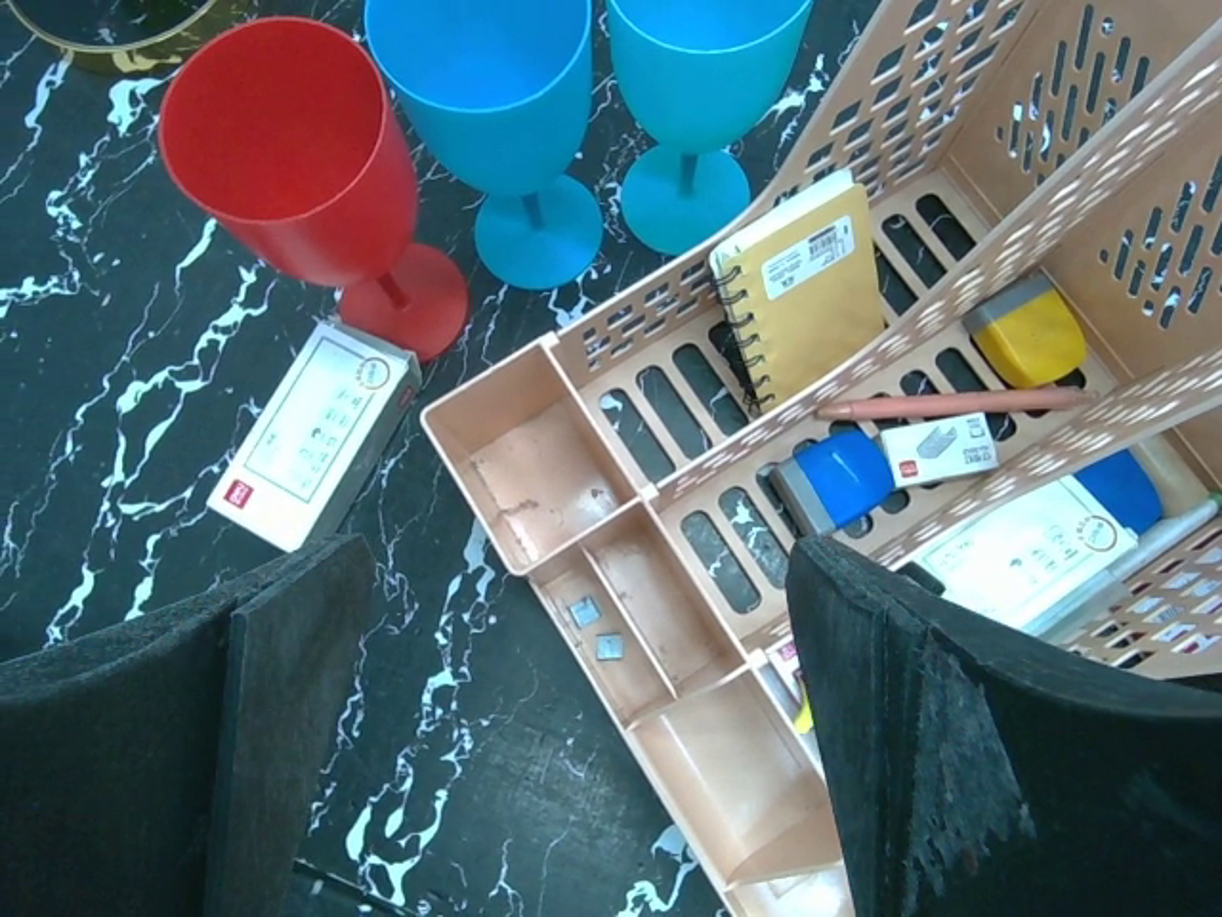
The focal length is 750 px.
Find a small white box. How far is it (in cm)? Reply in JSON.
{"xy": [291, 486], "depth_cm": 37.4}
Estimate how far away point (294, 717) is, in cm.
11.7
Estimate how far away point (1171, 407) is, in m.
0.26
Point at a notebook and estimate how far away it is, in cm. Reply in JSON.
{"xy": [795, 276], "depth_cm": 35.1}
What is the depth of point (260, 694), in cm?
10.4
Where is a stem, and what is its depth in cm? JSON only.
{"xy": [690, 180], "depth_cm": 41.3}
